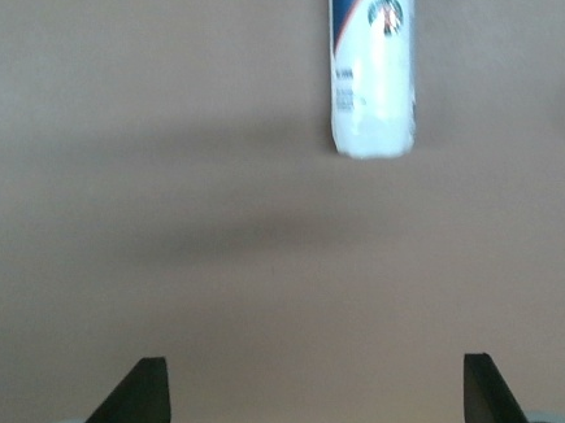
**If the end effector should aim straight at the can located at x=373, y=21, what in-plane move is needed?**
Slide 32 millimetres right and 156 millimetres up.

**Report the distance the can located at x=373, y=21 lies ahead of the fingertips along the gripper's heading.**
250 millimetres more.

